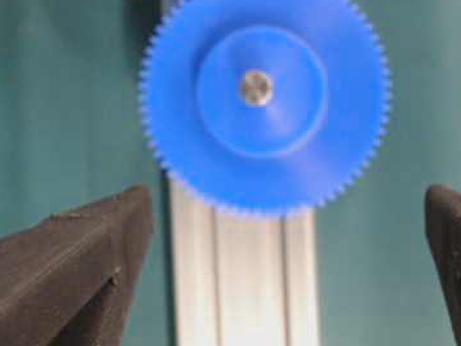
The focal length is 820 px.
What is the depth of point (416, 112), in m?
0.383
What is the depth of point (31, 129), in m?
0.391
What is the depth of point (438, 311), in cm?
38.5
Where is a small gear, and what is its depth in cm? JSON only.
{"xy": [266, 81], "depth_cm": 30.5}
